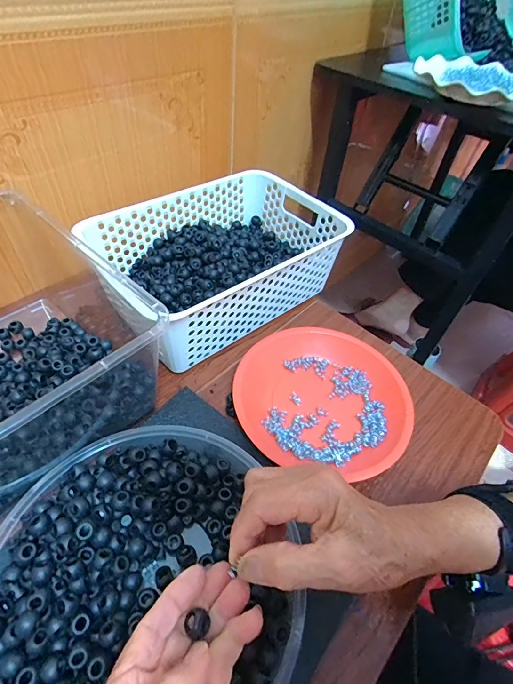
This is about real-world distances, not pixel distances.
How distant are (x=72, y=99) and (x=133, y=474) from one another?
0.421 m

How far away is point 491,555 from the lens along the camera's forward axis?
24.2 centimetres

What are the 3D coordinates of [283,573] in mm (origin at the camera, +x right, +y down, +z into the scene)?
(15, 131, 209)

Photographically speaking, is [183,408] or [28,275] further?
[28,275]

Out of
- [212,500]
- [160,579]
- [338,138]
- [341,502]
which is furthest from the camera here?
[338,138]

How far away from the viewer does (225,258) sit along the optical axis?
1.595 feet

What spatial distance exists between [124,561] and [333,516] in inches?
7.24

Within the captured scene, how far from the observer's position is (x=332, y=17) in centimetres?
62.7

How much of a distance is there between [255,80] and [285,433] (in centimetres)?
55.0

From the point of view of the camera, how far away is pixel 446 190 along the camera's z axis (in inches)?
56.69

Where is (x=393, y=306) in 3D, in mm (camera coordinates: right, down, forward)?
(383, -98, 1032)

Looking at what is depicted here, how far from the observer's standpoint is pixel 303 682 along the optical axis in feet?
0.894

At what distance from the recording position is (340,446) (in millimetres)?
392

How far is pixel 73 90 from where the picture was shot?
41.8 centimetres

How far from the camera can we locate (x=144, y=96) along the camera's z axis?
47.8 cm

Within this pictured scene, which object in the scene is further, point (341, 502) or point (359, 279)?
point (359, 279)

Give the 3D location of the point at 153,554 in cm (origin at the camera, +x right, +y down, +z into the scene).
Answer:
(-8.5, 17.7, 30.6)

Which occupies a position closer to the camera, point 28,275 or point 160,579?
point 160,579

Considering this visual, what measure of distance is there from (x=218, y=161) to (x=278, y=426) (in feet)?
1.549

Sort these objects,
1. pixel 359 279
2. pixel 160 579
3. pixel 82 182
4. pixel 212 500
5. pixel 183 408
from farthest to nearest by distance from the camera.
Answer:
pixel 359 279
pixel 82 182
pixel 183 408
pixel 212 500
pixel 160 579

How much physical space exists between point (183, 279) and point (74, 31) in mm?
279

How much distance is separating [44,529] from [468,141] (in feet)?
5.949

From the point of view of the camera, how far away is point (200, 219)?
1.800 ft
